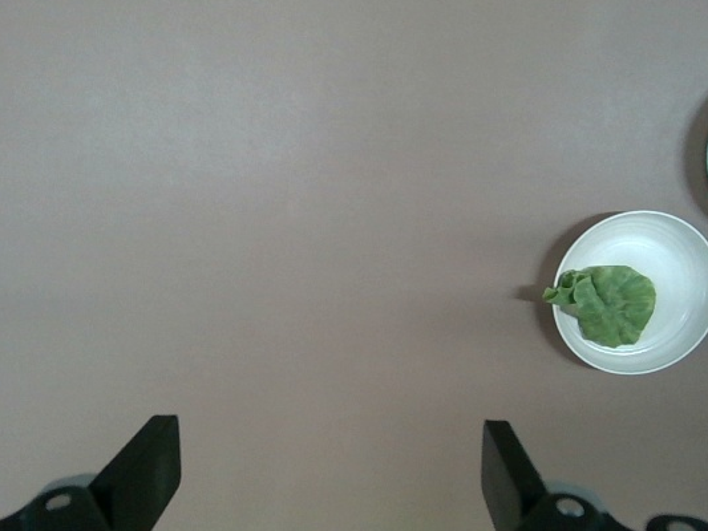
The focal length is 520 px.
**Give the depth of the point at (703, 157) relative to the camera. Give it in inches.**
Somewhere near 23.2in.

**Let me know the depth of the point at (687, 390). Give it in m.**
0.641m or so.

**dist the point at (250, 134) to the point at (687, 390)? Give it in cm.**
Estimated: 62.7cm.

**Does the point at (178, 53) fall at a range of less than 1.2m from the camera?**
Yes.

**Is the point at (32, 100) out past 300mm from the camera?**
Yes.

